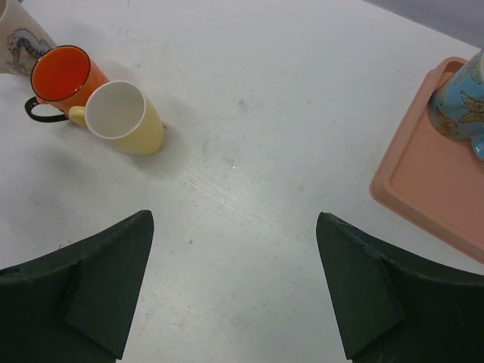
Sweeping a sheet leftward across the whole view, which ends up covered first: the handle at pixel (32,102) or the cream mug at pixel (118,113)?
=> the cream mug
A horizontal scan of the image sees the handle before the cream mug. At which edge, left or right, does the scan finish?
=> right
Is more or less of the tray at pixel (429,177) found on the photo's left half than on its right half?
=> less
